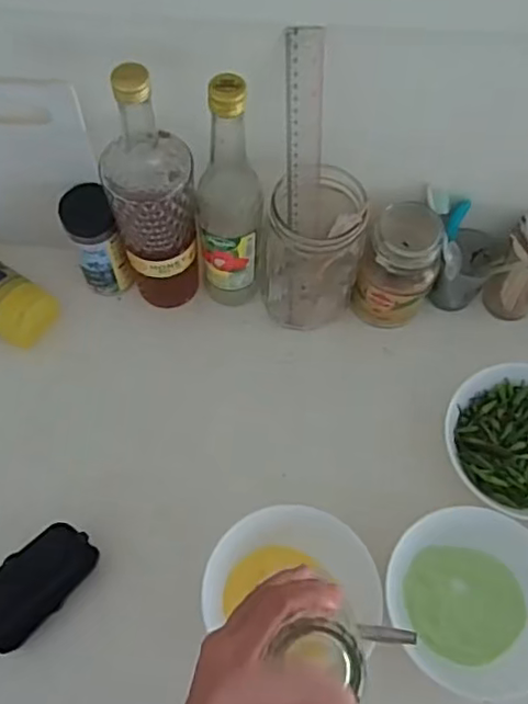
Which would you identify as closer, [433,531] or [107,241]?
[433,531]

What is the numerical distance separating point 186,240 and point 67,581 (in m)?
0.319

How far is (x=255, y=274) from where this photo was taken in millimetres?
667

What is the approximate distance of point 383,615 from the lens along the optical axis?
54.0 centimetres

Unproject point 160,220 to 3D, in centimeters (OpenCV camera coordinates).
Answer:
(-9.0, -11.3, 56.4)

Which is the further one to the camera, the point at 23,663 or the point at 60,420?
the point at 60,420

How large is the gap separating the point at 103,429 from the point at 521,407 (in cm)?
40.1

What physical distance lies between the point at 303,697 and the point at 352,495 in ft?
1.361

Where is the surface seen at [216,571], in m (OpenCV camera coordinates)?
(-0.040, 0.183, 0.552)

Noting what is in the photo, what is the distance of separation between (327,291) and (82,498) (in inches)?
12.12

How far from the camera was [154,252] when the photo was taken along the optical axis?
60.7 cm

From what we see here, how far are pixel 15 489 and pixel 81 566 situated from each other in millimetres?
104

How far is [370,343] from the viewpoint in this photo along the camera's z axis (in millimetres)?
702

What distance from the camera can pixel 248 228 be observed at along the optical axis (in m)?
0.591

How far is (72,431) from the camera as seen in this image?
25.16 inches

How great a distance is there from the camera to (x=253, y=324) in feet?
2.298

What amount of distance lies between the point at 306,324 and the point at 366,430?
0.125 metres

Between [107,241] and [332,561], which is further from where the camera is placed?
[107,241]

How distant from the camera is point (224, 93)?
18.66 inches

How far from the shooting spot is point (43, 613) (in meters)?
0.548

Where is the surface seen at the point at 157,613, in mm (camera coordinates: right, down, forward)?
(-98, 238, 601)
